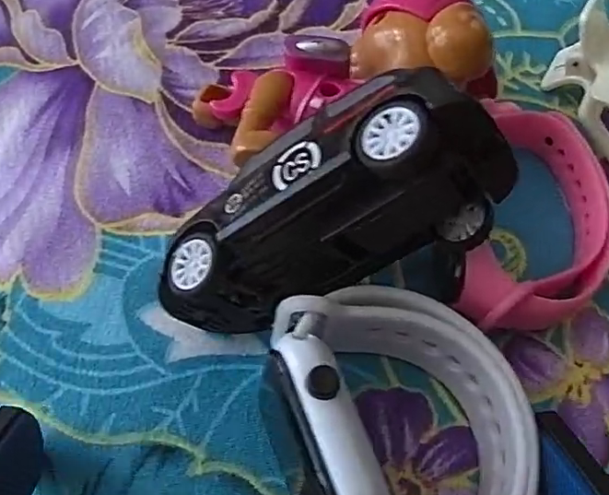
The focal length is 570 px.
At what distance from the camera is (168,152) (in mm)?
149

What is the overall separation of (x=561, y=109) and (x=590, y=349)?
0.255 feet

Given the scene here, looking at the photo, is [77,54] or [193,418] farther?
[77,54]

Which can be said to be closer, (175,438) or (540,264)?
(175,438)

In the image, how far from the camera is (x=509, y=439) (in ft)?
0.330

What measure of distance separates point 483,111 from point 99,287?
94mm

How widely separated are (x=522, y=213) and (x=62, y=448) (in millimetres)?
127

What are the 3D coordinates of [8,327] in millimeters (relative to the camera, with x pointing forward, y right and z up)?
(122, -71, -20)

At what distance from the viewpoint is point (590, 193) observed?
0.136 m

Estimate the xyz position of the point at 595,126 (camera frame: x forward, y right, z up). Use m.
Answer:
(0.147, 0.085, 0.035)

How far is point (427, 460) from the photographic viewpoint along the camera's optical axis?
11.2 cm

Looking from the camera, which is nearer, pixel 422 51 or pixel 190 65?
pixel 422 51

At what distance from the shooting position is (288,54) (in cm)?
13.2

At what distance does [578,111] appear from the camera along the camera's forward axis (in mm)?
162

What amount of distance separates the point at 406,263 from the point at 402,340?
0.023 metres

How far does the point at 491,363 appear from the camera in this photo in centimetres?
10.4

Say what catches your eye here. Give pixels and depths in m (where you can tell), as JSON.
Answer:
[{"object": "black toy car", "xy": [337, 196], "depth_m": 0.096}, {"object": "pink band", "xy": [549, 233]}, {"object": "white smartwatch", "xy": [392, 427], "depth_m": 0.116}]

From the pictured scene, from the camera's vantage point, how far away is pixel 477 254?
116mm
